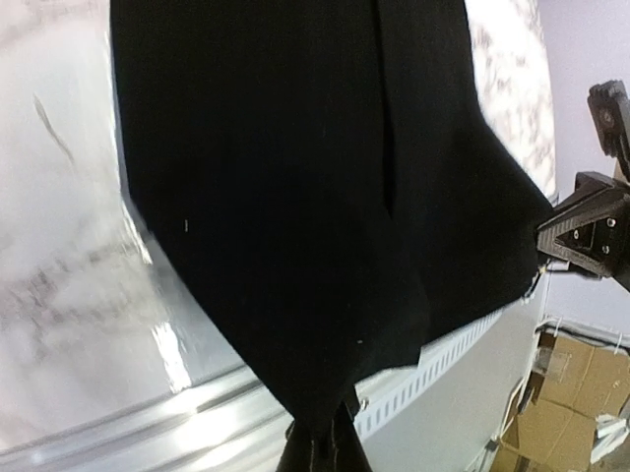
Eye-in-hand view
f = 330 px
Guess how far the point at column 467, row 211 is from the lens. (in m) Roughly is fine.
Approximately 0.22 meters.
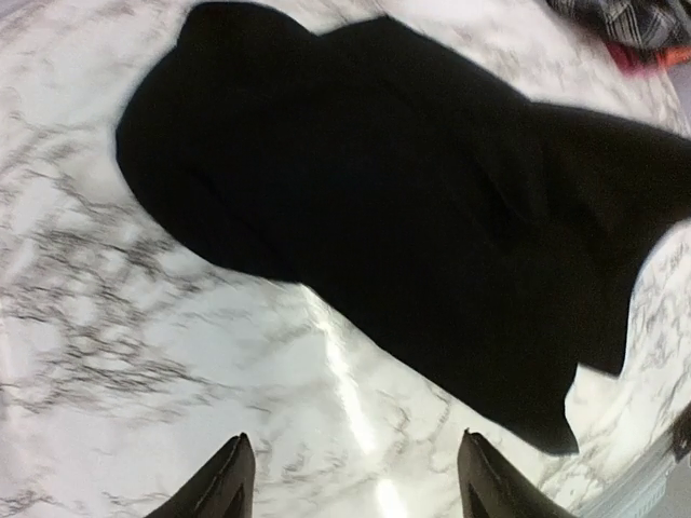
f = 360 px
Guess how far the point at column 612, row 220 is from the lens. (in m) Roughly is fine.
Approximately 0.28 meters.
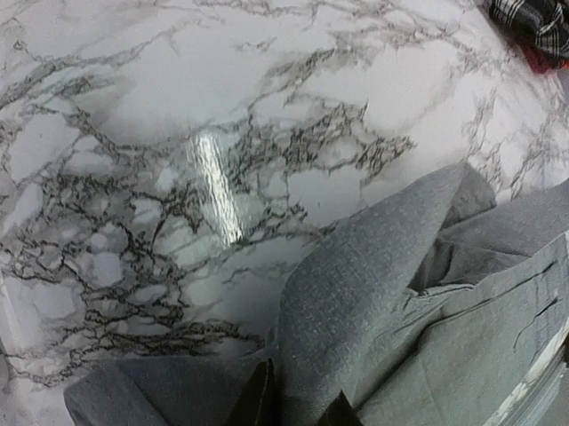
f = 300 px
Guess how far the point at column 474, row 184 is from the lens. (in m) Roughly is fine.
Approximately 0.26 meters.
